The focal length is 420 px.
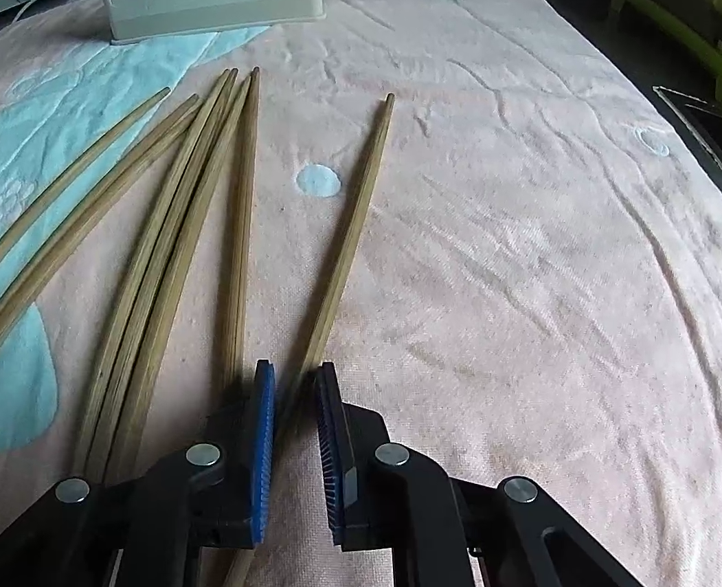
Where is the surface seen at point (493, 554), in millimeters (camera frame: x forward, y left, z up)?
(66, -27, -48)

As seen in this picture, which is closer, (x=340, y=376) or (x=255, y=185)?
(x=340, y=376)

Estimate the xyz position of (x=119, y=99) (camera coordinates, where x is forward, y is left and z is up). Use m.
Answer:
(0.221, 0.153, 0.127)

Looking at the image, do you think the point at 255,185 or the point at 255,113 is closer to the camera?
the point at 255,185

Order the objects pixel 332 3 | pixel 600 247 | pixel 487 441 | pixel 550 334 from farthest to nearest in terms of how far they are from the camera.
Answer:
pixel 332 3 > pixel 600 247 > pixel 550 334 > pixel 487 441

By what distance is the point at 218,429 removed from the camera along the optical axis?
0.089 meters

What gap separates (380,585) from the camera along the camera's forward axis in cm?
9.7

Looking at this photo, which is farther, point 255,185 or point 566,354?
point 255,185

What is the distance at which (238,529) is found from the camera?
65 millimetres

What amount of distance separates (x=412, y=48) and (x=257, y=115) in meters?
0.136

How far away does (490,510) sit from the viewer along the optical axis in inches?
2.85

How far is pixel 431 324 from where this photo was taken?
144mm

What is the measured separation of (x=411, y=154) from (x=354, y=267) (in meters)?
0.074

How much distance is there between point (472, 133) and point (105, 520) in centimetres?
22.1

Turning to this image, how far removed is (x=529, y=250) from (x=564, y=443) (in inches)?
3.10

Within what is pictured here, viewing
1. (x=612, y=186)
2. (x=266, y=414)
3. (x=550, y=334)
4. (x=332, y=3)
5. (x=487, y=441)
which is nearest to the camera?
(x=266, y=414)

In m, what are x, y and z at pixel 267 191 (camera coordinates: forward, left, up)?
(0.176, 0.040, 0.044)

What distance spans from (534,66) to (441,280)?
0.221 meters

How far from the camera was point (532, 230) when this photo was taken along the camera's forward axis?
0.172 meters

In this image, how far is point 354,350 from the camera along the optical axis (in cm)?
13.8

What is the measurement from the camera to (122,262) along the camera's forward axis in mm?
152

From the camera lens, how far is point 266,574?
97 mm

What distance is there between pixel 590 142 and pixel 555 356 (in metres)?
0.149
